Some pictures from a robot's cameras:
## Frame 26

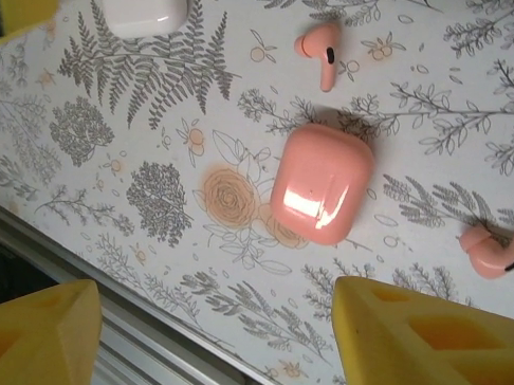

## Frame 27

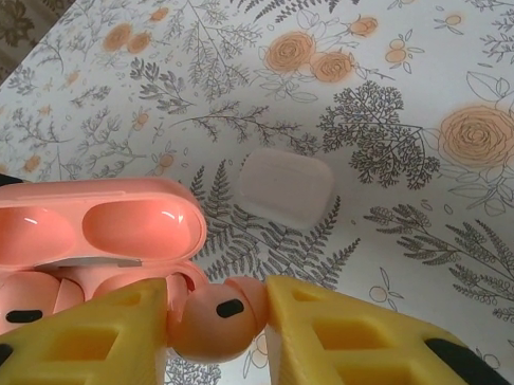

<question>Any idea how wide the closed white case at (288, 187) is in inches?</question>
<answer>2.3 inches.</answer>
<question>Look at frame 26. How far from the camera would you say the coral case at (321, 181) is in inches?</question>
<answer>7.9 inches.</answer>
